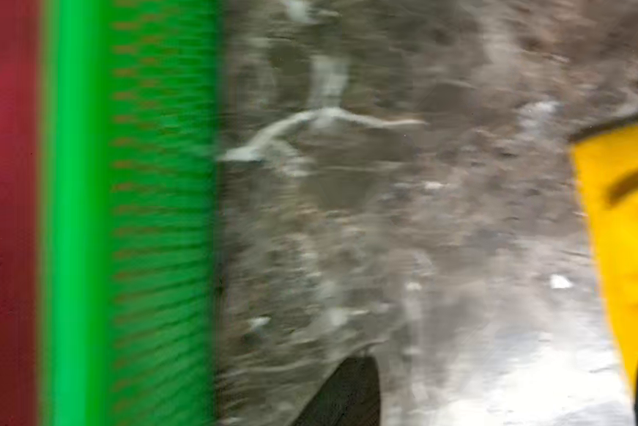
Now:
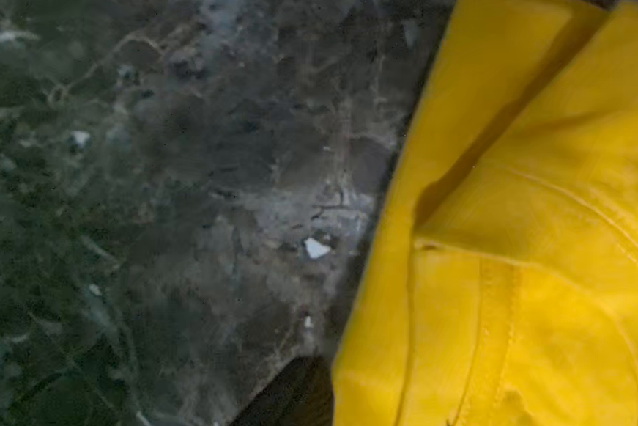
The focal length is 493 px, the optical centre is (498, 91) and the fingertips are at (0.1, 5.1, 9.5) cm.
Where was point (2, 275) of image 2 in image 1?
[362, 266]
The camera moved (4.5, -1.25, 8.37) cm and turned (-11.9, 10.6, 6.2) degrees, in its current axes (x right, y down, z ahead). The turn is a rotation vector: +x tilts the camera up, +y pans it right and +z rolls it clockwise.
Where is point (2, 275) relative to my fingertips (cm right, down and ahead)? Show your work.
Same point in image 1: (362, 266)
Lens distortion: small
Corrected for the turn = (362, 266) rotated by (11.9, -10.6, -6.2) degrees = (283, 183)
Parallax in x = 283 − 2 = 281 px
Pixels from centre = 283 − 498 = -215 px
Depth = (focal length × move right − pixels from centre × move ahead) / parallax = (493 × 4.5 − (-215) × 8.37) / 281 = (2218.5 − (-1799.55)) / 281 = 4018.05 / 281 = 14.3 cm
Right of the camera ≈ -14.4 cm
Down from the camera ≈ 5.0 cm
From the fingertips = (right, down, depth) − fingertips = (-14.4, 5.0, 14.3) − (0.1, 5.1, 9.5) = (-14.5, -0.1, 4.8) cm
Would the fingertips close on that exact spot? no
